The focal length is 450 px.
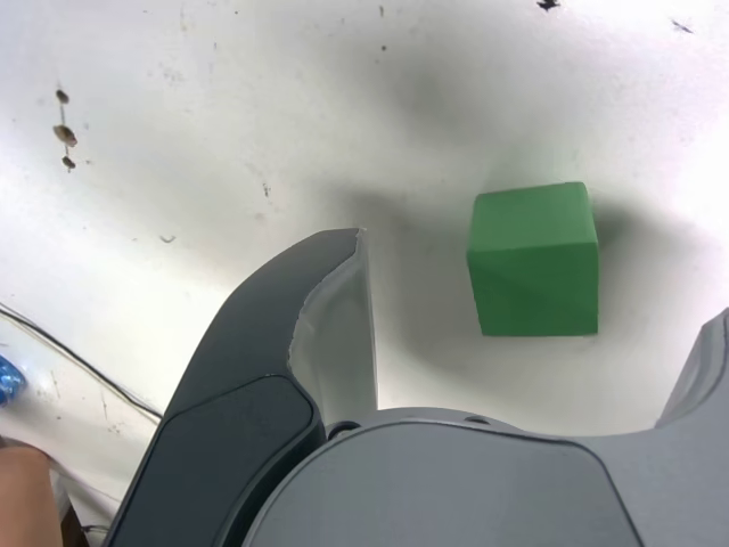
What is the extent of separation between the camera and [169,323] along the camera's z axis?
29.2cm

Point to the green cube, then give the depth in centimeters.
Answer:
[534,259], 14.0 centimeters

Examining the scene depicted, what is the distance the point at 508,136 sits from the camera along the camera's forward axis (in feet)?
0.518

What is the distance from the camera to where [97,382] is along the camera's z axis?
37.9 cm

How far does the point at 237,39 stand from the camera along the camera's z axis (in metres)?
0.162

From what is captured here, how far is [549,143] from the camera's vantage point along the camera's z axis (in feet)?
0.510

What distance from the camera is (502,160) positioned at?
16.4cm

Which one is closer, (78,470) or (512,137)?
(512,137)

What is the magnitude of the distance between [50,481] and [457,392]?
577 mm

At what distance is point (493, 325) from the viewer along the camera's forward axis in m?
0.161

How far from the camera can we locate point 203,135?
0.632ft

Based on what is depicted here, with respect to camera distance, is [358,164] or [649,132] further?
[358,164]

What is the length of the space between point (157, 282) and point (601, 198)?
0.238 metres

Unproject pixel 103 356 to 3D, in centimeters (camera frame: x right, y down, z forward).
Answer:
(-20.2, 6.4, 34.6)

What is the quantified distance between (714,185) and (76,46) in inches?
9.77

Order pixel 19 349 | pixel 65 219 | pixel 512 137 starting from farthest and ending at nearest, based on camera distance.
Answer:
pixel 19 349 > pixel 65 219 > pixel 512 137

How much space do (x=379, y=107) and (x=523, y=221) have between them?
6.6cm

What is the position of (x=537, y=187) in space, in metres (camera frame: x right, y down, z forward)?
(0.066, -0.032, 0.166)
